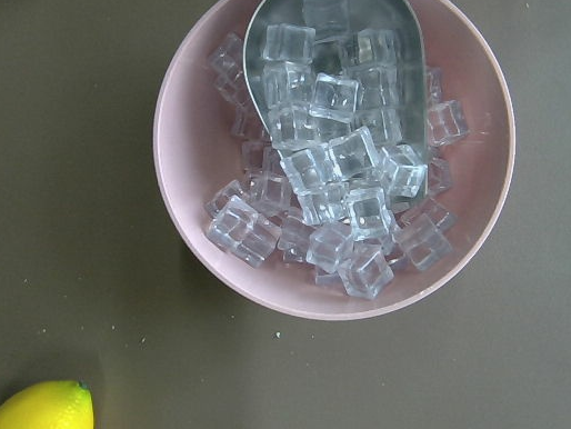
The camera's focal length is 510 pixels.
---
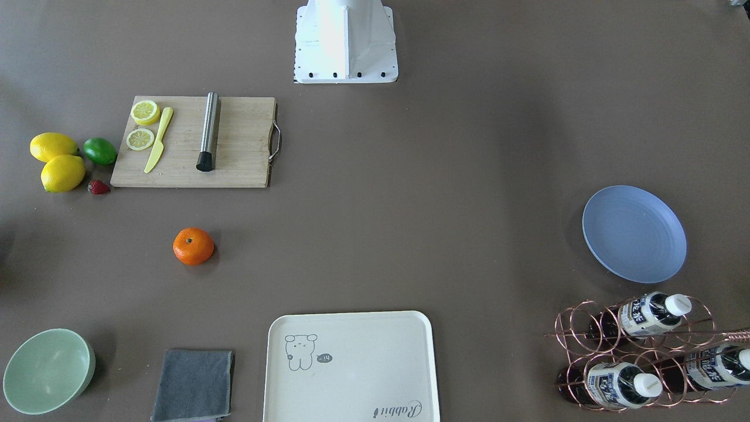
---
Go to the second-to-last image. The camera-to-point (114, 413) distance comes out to 381 mm.
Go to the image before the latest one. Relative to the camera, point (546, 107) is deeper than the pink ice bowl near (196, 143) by 53 mm.
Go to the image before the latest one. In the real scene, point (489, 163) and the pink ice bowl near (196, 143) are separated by 178 mm, point to point.
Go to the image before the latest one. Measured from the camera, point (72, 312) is 382 mm away.
